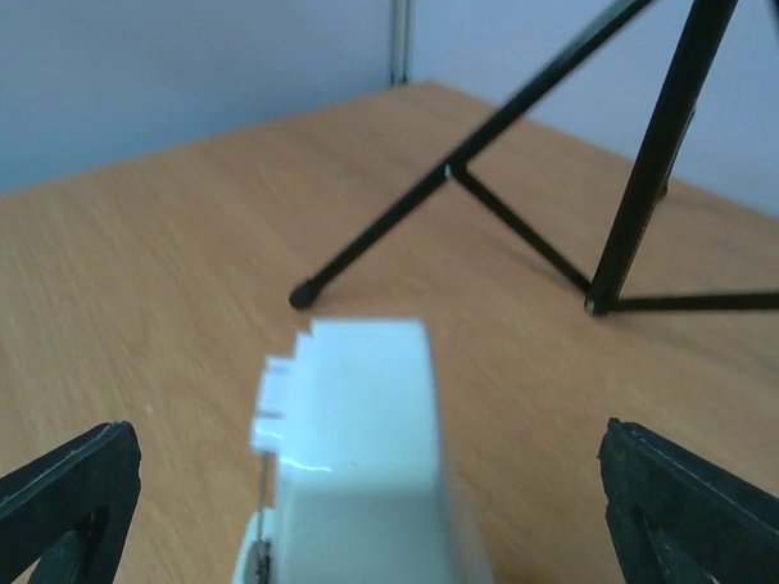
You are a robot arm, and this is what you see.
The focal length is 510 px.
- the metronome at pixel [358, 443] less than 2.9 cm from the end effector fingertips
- yes
